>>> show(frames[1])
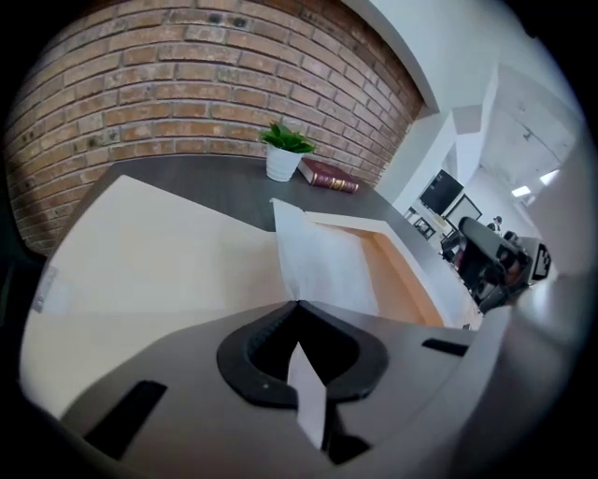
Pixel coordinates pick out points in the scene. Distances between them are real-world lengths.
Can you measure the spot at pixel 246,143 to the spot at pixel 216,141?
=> around 10.8cm
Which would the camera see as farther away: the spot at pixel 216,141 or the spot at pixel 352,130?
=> the spot at pixel 352,130
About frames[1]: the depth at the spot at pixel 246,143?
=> around 44.6cm
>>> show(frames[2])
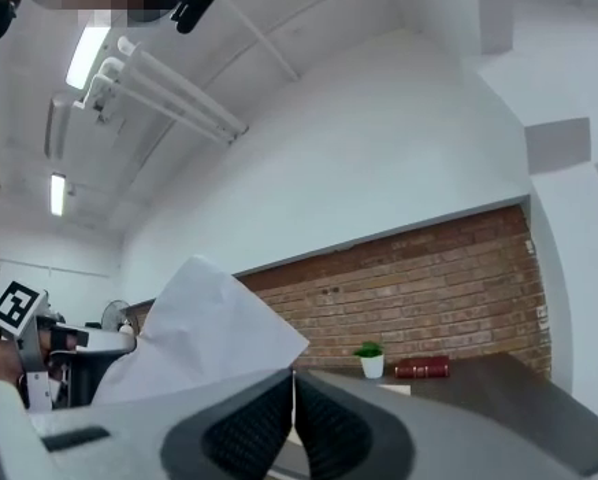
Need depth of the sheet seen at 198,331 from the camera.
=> around 23.8cm
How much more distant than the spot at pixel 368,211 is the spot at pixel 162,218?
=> around 157.7cm
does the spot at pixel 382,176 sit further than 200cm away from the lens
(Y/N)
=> N
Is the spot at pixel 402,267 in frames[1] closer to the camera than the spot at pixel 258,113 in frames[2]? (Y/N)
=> Y
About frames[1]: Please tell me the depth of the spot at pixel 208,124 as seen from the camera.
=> around 33.9cm
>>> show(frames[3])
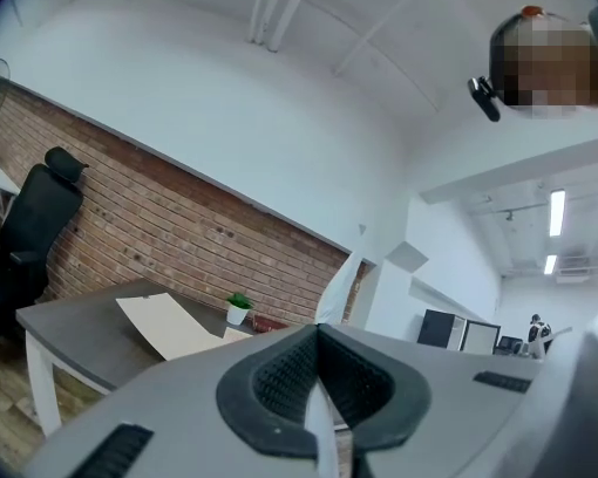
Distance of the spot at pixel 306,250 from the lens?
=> around 127.5cm
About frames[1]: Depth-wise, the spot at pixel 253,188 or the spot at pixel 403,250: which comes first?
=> the spot at pixel 403,250
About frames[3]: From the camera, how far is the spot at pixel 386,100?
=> around 155.6cm
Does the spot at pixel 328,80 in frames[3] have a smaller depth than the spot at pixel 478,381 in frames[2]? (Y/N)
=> N
